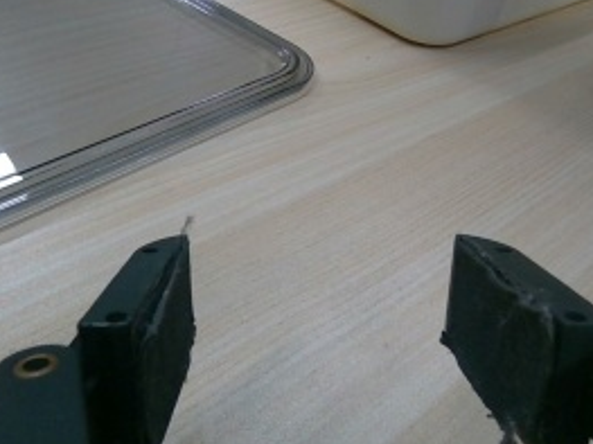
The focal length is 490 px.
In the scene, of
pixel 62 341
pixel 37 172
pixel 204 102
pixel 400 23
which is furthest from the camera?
pixel 400 23

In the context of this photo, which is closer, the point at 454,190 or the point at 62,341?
the point at 62,341

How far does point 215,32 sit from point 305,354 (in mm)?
198

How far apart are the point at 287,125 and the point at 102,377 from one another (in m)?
0.16

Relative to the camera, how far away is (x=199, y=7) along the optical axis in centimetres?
28.5

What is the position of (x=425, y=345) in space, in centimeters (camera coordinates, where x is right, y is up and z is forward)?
(3.6, -3.5, 13.9)

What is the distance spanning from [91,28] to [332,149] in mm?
152

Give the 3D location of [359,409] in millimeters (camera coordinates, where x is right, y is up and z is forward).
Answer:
(16, -48, 124)

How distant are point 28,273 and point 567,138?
0.23m

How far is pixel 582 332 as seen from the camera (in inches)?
2.67

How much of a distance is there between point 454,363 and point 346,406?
0.115ft

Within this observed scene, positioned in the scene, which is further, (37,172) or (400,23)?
(400,23)

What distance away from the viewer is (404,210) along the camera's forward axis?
0.18 metres

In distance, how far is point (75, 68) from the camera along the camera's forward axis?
22.5 centimetres

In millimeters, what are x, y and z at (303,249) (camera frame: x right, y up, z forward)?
(2, -9, 161)

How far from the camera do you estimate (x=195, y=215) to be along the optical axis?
0.17 m

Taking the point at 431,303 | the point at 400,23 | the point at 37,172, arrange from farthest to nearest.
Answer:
the point at 400,23, the point at 37,172, the point at 431,303

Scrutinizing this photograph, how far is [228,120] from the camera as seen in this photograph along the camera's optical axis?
0.21 m

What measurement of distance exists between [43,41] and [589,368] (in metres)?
0.26

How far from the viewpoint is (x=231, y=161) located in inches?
7.44

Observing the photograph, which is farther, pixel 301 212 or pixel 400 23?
pixel 400 23

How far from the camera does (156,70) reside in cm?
23.1

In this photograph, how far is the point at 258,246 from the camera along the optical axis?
159 millimetres
